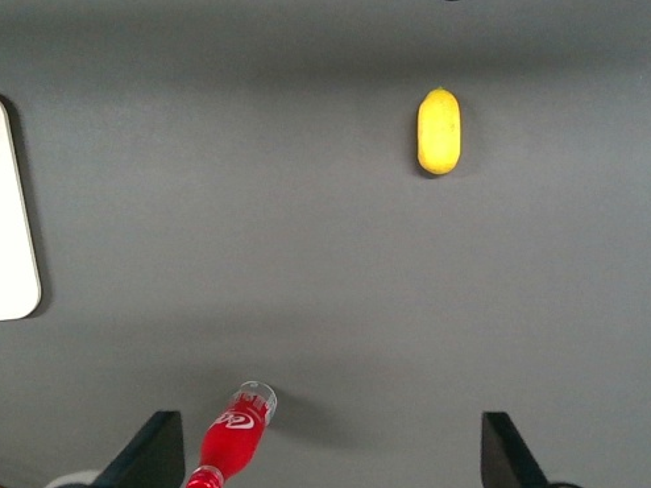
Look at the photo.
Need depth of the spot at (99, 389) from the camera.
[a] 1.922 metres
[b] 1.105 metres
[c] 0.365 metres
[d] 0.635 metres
d
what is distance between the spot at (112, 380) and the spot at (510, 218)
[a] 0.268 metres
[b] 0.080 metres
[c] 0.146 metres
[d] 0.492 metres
d
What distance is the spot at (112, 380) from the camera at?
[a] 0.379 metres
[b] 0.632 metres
b
